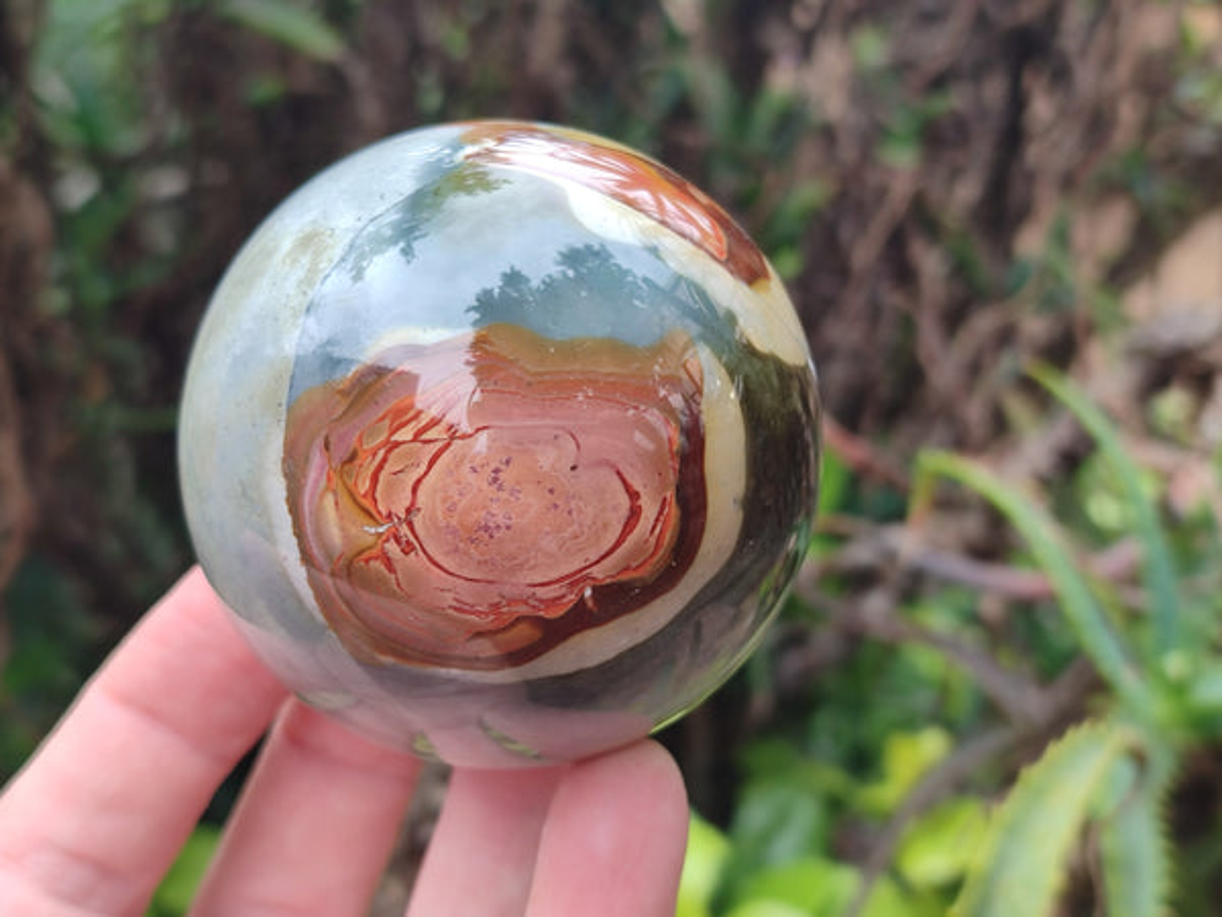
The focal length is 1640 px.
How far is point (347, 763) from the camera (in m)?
0.24
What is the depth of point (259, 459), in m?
0.17
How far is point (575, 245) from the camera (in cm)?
17.1
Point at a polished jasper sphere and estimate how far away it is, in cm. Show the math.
Location: (504, 441)
Edge pixels: (369, 147), (626, 740)
Size in pixels = sqrt((626 - 369)^2 + (740 - 147)^2) = 646 px
Actual size ≈ 6.8 cm
Distance from the camera = focal length * actual size / size in pixels = 1640 * 6.8 / 646 = 17.3 cm
